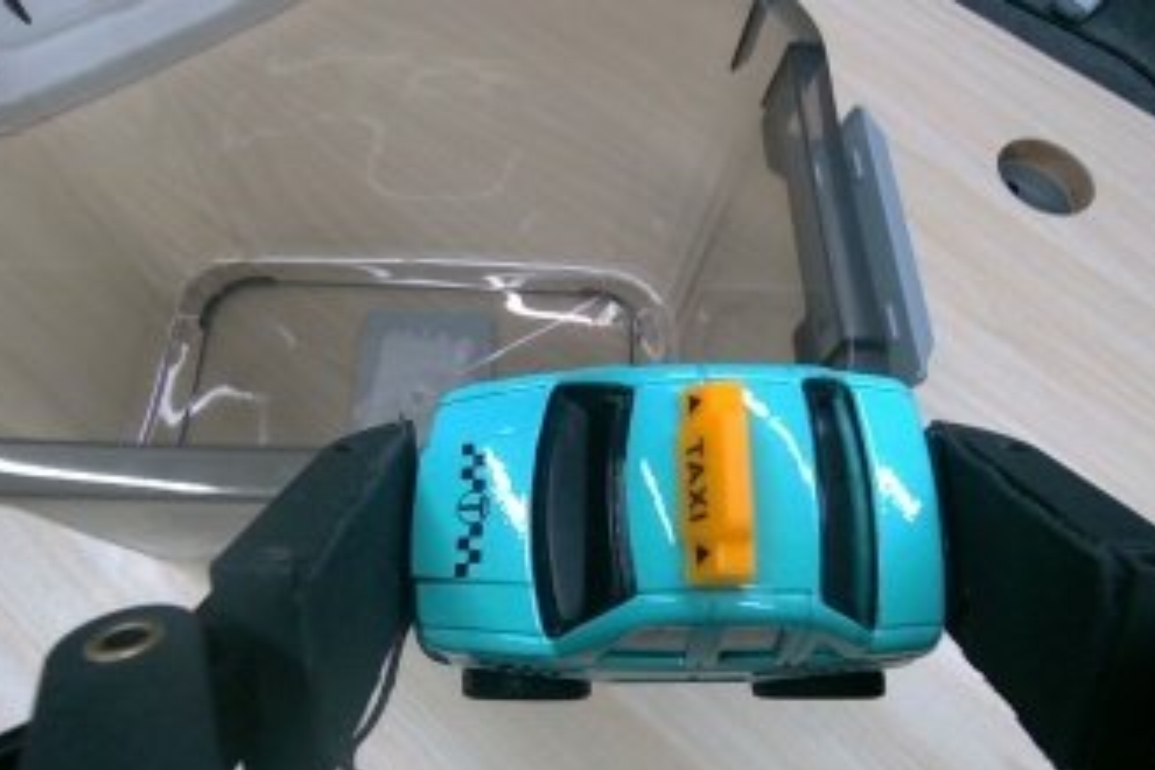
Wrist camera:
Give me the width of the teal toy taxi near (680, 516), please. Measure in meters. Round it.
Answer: 0.04
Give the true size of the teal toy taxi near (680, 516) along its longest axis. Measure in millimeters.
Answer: 58
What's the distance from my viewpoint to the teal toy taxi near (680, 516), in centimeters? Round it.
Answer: 8
